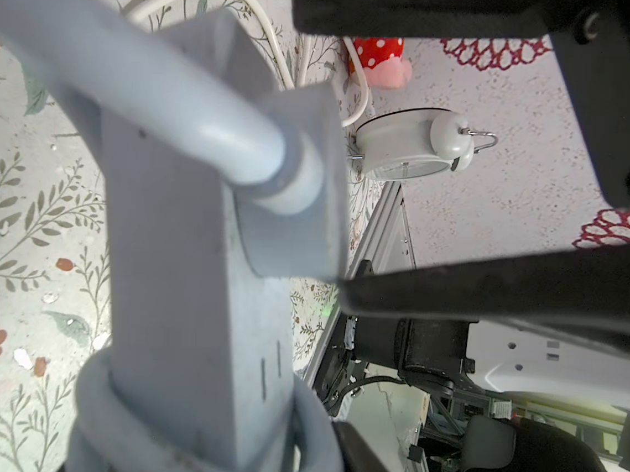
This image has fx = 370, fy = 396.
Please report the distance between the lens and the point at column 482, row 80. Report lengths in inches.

I'd estimate 23.1 in.

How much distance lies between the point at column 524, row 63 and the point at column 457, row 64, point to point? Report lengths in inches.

Somewhere around 3.0 in.

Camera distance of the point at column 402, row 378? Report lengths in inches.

Depth: 18.2 in.

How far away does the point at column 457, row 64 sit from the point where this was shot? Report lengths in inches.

Looks like 22.9 in.

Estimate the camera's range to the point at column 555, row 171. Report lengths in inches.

24.7 in from the camera.

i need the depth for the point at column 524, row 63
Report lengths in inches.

The point at column 524, row 63 sits about 22.3 in away.

